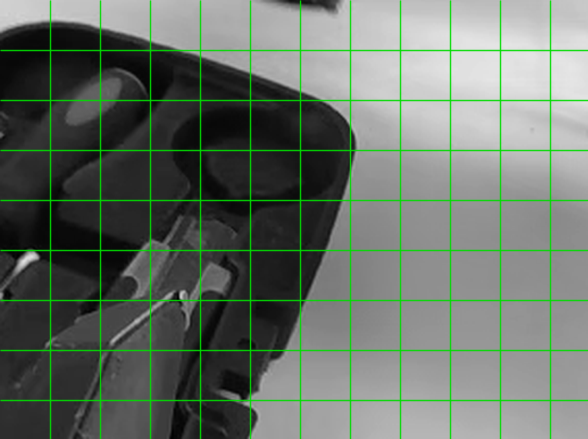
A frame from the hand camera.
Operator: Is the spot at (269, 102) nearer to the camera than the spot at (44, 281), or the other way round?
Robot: The spot at (44, 281)
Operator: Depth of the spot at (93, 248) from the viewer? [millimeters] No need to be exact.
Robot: 242 mm
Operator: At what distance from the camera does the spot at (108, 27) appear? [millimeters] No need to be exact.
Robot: 328 mm
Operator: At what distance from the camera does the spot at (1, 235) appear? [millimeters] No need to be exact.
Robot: 237 mm
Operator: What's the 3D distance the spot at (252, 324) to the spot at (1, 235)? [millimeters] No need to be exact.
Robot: 79 mm
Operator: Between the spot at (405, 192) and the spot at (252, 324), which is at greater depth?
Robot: The spot at (405, 192)
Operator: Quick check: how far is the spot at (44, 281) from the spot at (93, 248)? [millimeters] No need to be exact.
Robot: 24 mm
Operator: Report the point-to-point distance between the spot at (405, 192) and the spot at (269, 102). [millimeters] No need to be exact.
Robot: 60 mm
